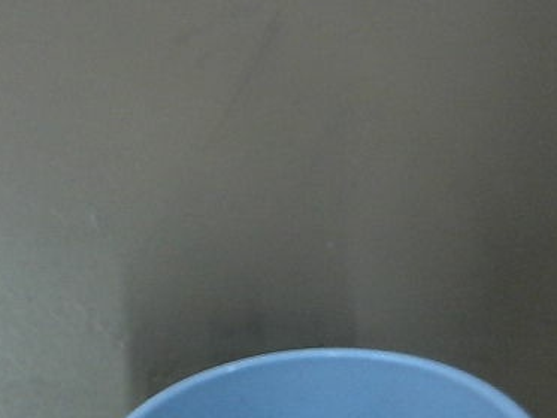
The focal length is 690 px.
Depth of the surface at (x=100, y=414) from the viewer? Use cm. Roughly is fine.
=> 16 cm.
Give me the depth of the surface at (x=284, y=173). Use cm. Roughly is fine.
=> 16 cm.
From this vantage point, how far off is the surface at (x=150, y=150)? Use cm. Roughly is fine.
=> 15 cm.
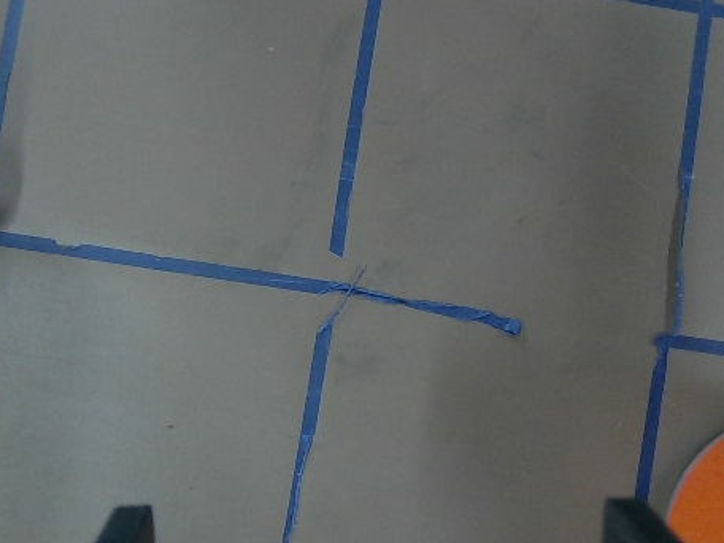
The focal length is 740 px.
Depth of the surface at (x=418, y=86) from the viewer? Use cm. Roughly is fine.
=> 52 cm.
Give me the depth of the surface at (x=664, y=175). Use cm. Roughly is fine.
=> 54 cm.
From this vantage point, how far off is the surface at (x=573, y=542)? Use cm. Roughly is fine.
=> 54 cm.
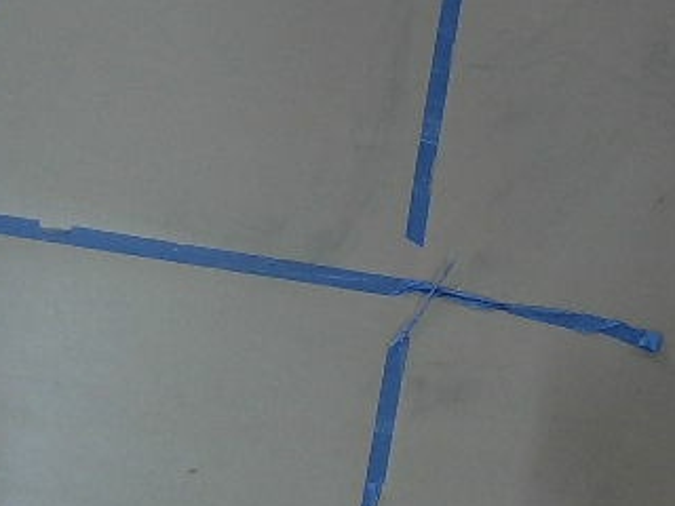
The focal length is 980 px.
Depth of the surface at (x=576, y=218) from the viewer? Use cm. Roughly is fine.
=> 51 cm.
Give me the depth of the surface at (x=260, y=125). Use cm. Roughly is fine.
=> 52 cm.
From this vantage point, how far off is the surface at (x=545, y=488)? Use cm. Roughly is fine.
=> 51 cm.
